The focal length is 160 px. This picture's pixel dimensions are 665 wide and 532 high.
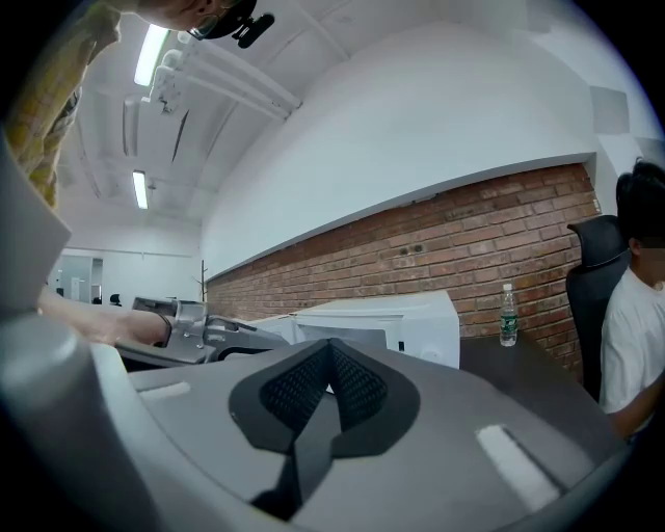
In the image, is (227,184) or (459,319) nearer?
(459,319)

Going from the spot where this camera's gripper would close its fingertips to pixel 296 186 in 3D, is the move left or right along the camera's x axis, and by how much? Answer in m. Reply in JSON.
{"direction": "left", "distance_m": 0.260}

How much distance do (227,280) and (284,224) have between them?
1789mm

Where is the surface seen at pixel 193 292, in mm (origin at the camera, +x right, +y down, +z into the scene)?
(-3408, 719, 3024)

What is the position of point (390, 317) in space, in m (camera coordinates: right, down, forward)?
(0.112, 0.110, 0.296)

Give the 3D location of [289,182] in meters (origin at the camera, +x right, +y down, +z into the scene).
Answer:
(-0.340, -0.611, 1.089)

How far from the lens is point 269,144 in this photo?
4.435 ft

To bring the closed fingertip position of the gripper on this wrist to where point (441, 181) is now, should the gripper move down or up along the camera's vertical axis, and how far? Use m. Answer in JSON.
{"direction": "up", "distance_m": 0.386}

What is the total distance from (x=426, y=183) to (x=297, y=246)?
3.086ft

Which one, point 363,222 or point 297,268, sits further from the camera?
point 297,268

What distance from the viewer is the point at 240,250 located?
1552 millimetres

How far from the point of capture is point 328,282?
1004 millimetres

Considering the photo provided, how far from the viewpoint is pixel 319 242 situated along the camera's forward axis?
1.06 metres

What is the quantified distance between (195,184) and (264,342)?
138.22 inches

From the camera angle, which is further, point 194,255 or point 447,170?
point 194,255

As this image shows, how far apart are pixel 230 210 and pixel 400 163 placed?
2.15 m

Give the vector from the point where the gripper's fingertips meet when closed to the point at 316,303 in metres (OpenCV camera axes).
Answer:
(-0.116, 0.230, 0.952)

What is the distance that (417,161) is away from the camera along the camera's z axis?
1.899ft

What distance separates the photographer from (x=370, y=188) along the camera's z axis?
711 millimetres

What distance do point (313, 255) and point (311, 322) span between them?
704 millimetres

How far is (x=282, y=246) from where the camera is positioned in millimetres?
1176

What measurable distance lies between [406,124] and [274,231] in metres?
1.10

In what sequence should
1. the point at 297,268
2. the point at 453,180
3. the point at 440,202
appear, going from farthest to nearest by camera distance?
the point at 297,268
the point at 440,202
the point at 453,180

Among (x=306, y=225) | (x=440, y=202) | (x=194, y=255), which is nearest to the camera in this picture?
(x=440, y=202)

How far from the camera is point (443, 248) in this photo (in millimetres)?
630

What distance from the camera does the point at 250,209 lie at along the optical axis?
145.6 cm

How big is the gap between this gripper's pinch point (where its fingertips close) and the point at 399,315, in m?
0.23
